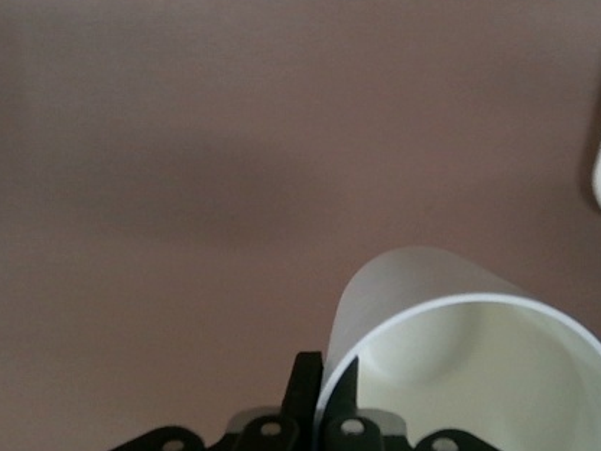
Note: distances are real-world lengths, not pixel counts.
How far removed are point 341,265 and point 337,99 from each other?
11.6cm

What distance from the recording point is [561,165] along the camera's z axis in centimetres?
34.1

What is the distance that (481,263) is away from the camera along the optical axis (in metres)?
0.37

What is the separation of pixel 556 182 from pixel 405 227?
4.06 inches

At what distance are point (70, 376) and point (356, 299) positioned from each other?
366 mm

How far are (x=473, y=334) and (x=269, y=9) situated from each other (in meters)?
0.24

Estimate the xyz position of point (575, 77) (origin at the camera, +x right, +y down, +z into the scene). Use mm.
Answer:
(168, -90, 321)

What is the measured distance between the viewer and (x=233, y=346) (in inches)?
17.06

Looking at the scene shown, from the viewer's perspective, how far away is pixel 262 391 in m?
0.44

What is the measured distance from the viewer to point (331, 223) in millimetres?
385

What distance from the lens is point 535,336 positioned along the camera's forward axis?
0.606ft

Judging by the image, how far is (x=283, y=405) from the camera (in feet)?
0.45

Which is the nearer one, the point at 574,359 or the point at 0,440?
the point at 574,359

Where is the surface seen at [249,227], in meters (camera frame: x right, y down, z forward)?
(-0.035, 0.001, 0.397)

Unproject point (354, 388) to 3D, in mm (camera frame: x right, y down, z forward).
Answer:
(14, 41, 144)

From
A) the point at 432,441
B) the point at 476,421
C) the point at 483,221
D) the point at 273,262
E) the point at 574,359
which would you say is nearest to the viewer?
the point at 432,441

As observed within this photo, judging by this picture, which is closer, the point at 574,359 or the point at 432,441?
the point at 432,441

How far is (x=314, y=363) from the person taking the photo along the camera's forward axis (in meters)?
0.16

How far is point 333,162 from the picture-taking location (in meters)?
0.37

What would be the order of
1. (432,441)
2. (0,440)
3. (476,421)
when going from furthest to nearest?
(0,440) > (476,421) > (432,441)

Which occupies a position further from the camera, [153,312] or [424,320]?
[153,312]

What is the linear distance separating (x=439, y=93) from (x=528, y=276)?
0.14 m

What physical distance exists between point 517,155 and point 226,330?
24.4cm
